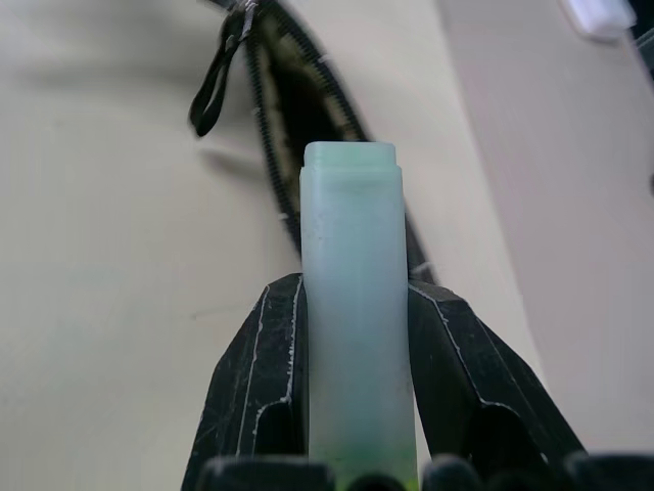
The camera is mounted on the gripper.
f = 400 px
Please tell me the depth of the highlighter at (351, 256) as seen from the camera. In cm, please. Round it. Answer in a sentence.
The distance from the camera to the highlighter at (351, 256) is 9 centimeters.
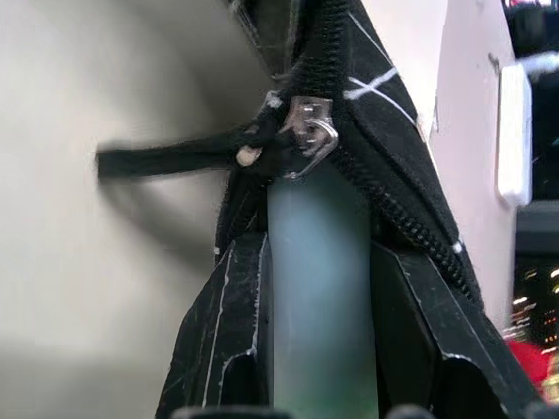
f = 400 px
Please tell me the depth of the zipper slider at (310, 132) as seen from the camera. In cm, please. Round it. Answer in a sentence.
The distance from the camera to the zipper slider at (310, 132) is 7 centimeters.
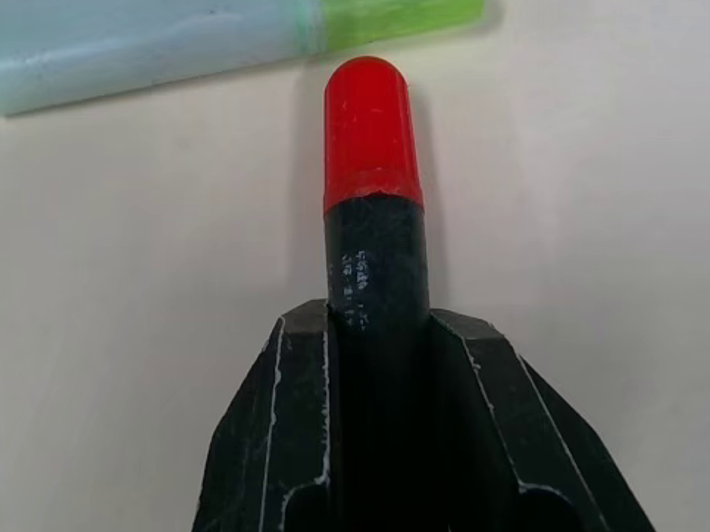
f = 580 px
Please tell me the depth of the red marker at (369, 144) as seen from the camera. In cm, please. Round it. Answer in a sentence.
The distance from the camera to the red marker at (369, 144) is 10 centimeters.
